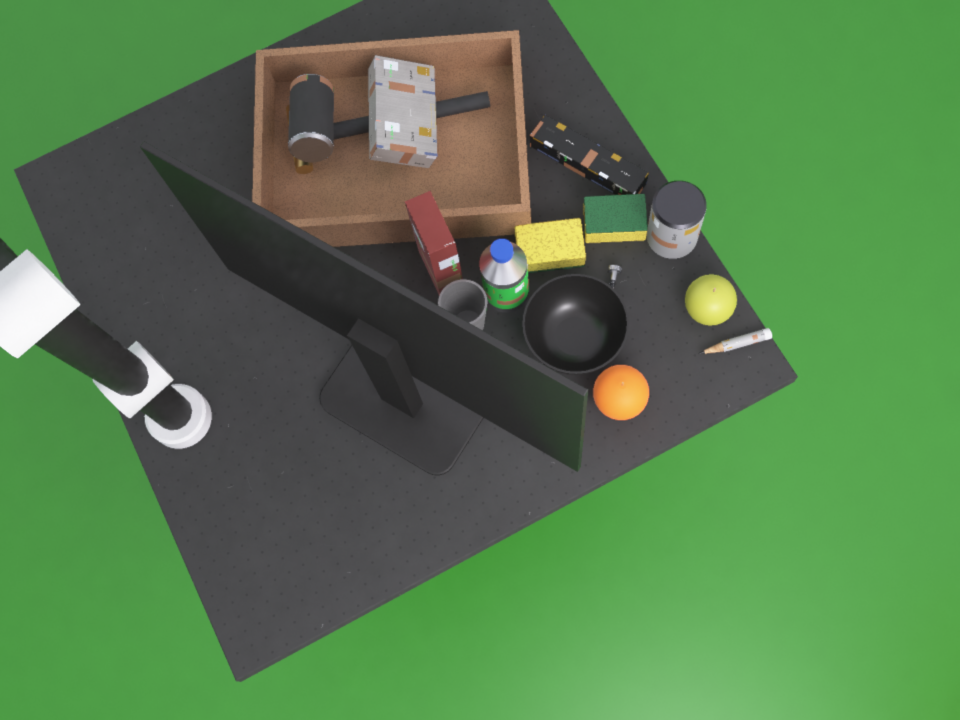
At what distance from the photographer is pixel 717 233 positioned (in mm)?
2423

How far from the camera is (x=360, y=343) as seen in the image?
130.0 centimetres

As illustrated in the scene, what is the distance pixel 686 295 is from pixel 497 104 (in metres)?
0.431

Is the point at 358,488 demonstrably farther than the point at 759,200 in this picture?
No

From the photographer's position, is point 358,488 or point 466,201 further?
point 466,201

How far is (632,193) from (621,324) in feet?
0.671

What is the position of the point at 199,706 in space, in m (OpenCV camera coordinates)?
(-0.553, 0.684, 2.179)

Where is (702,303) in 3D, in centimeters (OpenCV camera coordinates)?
(30.6, -7.8, 152.1)

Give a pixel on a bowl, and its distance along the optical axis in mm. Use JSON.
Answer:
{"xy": [575, 324], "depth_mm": 1583}

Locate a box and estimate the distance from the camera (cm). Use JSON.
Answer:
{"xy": [402, 112], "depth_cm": 164.6}

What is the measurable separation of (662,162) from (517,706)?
121.6cm

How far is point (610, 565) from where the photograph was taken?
221.3 centimetres

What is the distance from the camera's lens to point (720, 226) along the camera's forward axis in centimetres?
242.7

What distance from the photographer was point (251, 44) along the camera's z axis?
8.709 ft

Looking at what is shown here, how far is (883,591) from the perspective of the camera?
2163mm

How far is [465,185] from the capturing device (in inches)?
65.53

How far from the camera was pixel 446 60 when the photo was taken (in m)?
1.705

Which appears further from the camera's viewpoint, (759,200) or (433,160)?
(759,200)

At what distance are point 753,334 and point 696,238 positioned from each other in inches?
6.23
